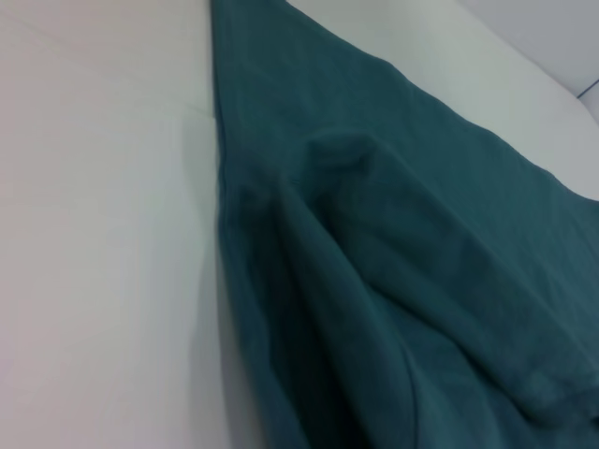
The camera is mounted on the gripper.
nearer item, point x=131, y=257 vs point x=88, y=26 ... Point x=131, y=257.
farther target (point x=168, y=220, point x=101, y=31) ... Point x=101, y=31.
distance from camera to point x=407, y=309 ... 29.9 cm.
point x=496, y=127 observed depth ... 61.7 cm.
point x=496, y=127–point x=407, y=309 distance ... 38.6 cm.
lens-to-point x=384, y=245 distance ... 30.6 cm.
true distance point x=88, y=26 to point x=131, y=257 ... 13.7 cm.
